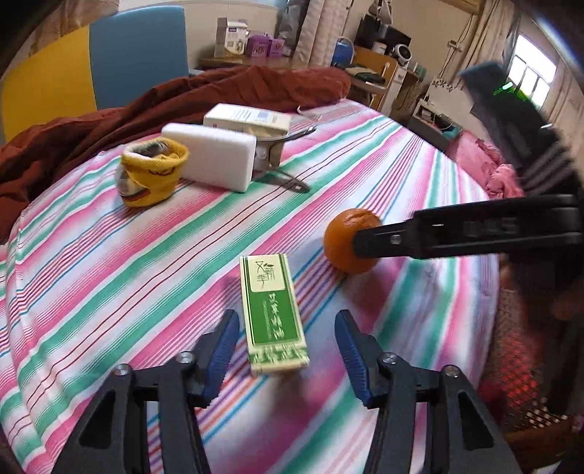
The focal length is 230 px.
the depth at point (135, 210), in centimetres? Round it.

I'd estimate 18 centimetres.

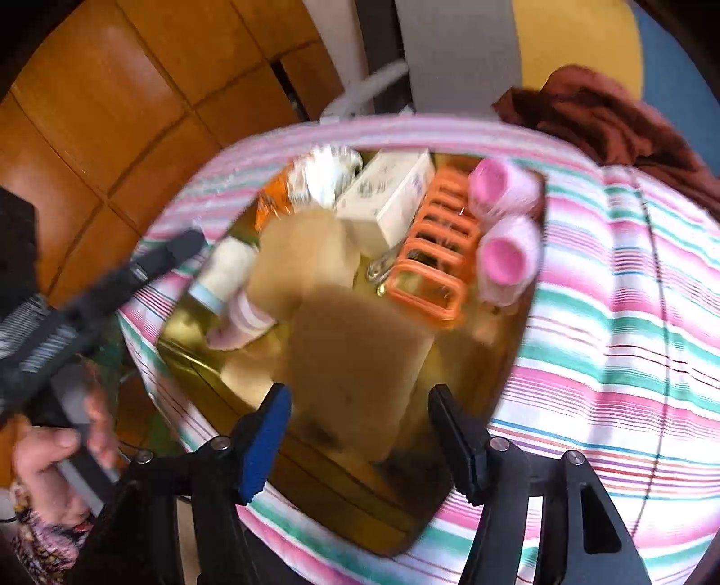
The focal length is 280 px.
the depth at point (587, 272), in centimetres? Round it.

I'd estimate 17 centimetres.

